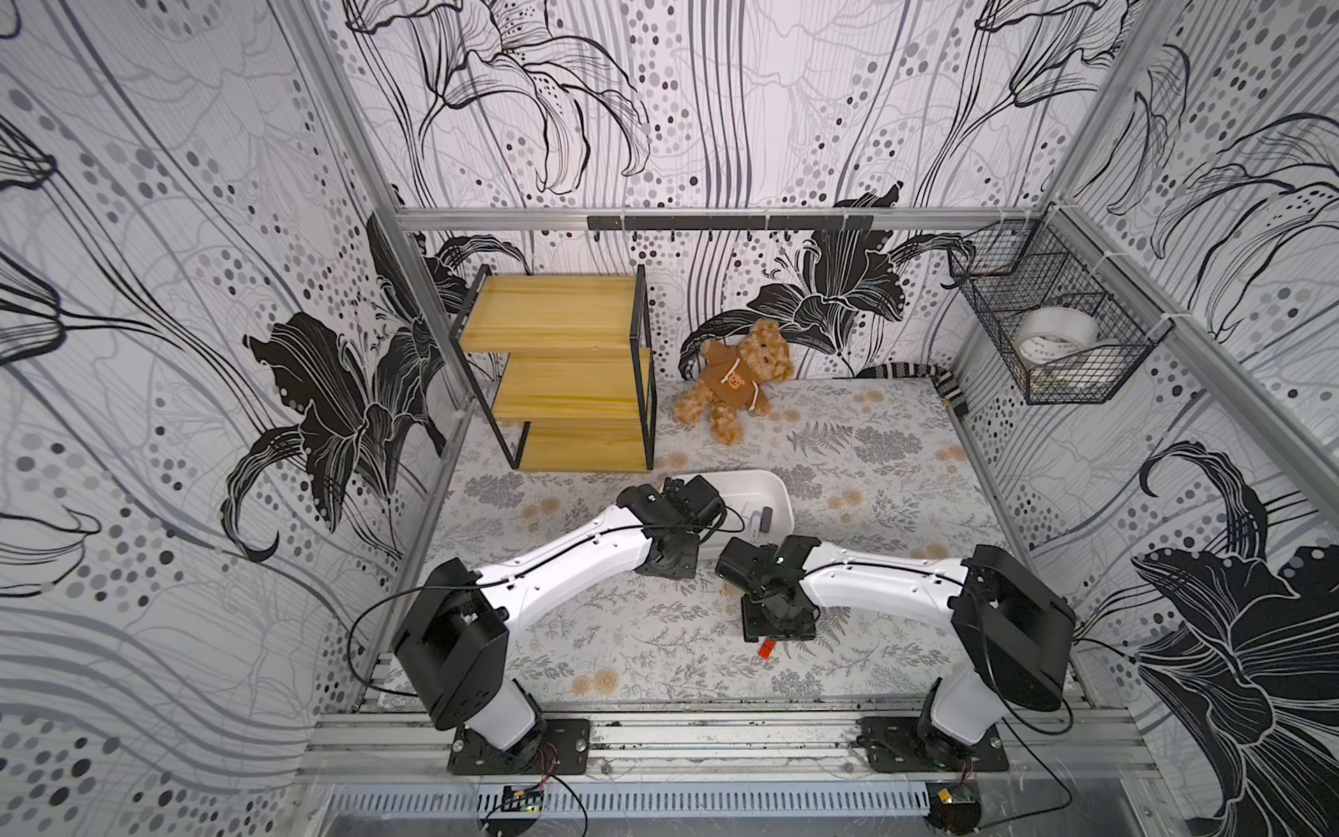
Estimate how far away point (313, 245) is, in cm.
75.2
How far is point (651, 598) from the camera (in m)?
0.904
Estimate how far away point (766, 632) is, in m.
0.751
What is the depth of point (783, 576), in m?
0.611
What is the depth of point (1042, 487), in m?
0.977
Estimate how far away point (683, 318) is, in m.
1.141
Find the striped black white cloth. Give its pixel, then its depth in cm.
(946, 381), 123.3 cm
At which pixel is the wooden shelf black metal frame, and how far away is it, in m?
(566, 379), 1.015 m
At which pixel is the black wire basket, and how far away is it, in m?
(1043, 289), 0.917 m
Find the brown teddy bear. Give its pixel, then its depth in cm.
(735, 377), 112.0 cm
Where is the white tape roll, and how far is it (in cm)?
(1040, 336), 79.2 cm
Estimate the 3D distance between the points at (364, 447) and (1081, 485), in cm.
123.8
